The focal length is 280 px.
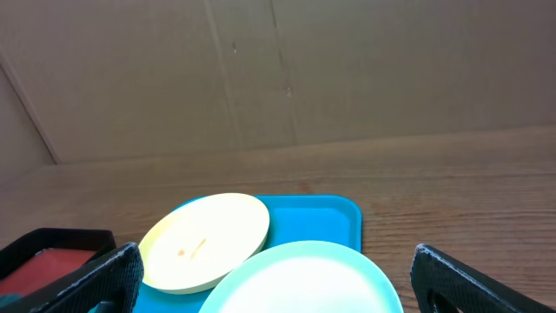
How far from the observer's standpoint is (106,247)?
38.4cm

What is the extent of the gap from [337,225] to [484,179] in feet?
0.71

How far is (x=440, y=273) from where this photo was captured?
0.257ft

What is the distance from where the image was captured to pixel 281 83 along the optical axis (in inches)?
23.27

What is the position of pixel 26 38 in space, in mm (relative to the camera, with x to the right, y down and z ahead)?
(-655, -307, 735)

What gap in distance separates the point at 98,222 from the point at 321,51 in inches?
20.66

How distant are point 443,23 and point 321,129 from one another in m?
0.29

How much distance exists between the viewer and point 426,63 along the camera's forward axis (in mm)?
499

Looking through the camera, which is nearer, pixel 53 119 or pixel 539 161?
pixel 539 161

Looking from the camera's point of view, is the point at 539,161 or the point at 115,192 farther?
the point at 115,192

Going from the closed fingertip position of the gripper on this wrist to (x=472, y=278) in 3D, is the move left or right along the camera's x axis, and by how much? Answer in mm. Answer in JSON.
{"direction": "right", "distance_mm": 48}

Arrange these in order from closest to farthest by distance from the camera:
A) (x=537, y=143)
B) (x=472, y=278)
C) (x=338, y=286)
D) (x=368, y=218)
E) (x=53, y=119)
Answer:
1. (x=472, y=278)
2. (x=338, y=286)
3. (x=368, y=218)
4. (x=537, y=143)
5. (x=53, y=119)

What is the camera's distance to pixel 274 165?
568mm

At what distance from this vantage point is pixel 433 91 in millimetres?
516

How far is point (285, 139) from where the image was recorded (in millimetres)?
645

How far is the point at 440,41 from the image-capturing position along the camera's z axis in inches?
18.87

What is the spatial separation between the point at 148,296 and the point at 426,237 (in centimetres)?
32.9

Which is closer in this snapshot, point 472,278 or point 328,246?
point 472,278

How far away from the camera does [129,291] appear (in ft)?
0.29

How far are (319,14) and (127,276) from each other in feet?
1.76

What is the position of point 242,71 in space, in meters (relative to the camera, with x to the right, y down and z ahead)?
(-0.070, -0.179, 0.604)

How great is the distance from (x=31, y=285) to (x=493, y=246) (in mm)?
573

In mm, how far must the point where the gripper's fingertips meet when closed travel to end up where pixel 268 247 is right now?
276

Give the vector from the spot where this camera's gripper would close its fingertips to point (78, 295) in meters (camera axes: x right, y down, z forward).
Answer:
(-0.046, -0.002, -0.029)

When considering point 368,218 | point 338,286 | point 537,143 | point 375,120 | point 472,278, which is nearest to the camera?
point 472,278

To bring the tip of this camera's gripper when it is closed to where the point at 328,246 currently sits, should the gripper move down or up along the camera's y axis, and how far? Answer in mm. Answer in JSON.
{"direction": "down", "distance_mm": 63}

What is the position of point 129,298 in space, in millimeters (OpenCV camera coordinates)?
(-46, 45, 88)
